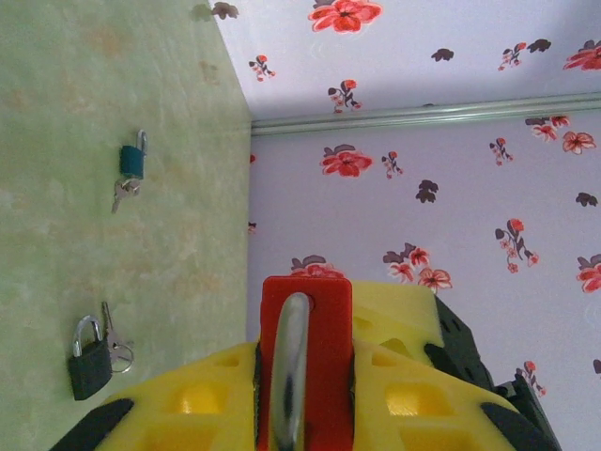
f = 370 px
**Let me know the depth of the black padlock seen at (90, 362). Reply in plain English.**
24.4 centimetres from the camera.

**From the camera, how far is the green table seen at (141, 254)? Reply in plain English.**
Looks like 33.7 centimetres.

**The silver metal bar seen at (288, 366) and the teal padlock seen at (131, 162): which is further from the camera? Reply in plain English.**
It's the teal padlock.

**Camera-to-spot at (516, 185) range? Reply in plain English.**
Around 79.6 centimetres.

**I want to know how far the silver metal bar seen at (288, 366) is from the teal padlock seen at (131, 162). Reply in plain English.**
Estimated: 29.6 centimetres.

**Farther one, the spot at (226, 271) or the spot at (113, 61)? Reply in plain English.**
Looks like the spot at (226, 271).

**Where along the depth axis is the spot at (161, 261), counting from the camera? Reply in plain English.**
Around 37.4 centimetres.

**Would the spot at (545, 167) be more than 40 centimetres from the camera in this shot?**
Yep

